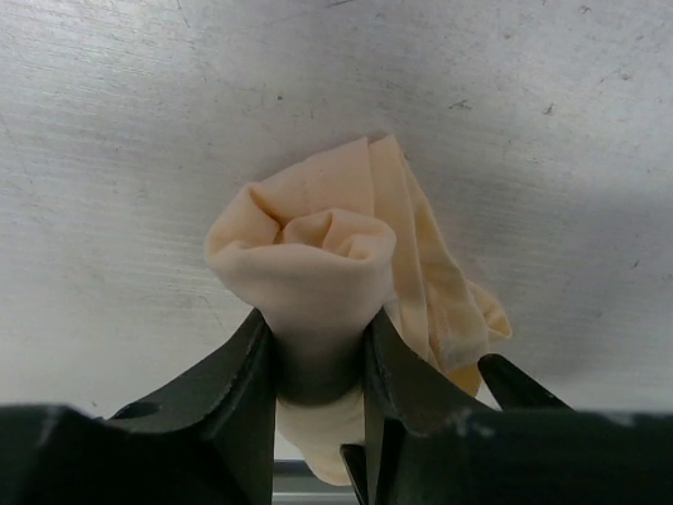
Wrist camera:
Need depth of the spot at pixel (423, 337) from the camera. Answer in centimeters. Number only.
16.3
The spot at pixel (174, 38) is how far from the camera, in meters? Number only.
0.110
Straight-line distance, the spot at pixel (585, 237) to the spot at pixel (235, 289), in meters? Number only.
0.114
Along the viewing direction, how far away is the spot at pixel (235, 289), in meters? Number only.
0.123
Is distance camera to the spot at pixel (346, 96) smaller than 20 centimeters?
yes
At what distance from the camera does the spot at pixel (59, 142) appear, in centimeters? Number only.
12.4
